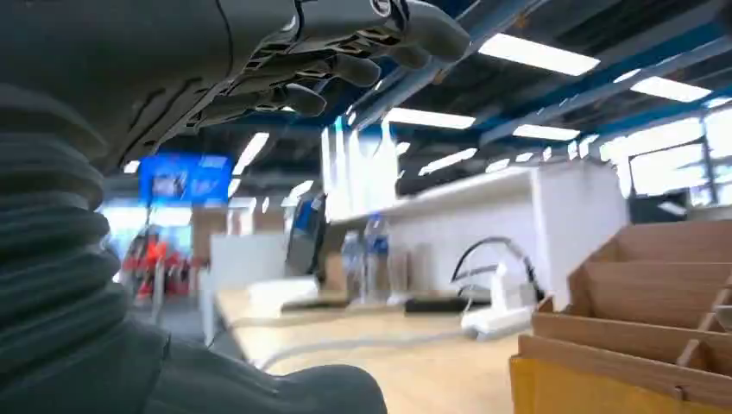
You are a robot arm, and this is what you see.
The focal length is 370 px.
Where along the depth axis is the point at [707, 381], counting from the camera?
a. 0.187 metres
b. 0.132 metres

a.

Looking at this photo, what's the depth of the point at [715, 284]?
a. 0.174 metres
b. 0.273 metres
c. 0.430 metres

b.

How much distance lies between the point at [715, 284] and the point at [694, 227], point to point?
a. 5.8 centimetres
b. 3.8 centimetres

a.

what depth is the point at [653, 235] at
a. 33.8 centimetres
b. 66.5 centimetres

a.

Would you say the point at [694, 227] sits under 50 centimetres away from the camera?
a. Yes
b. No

a.

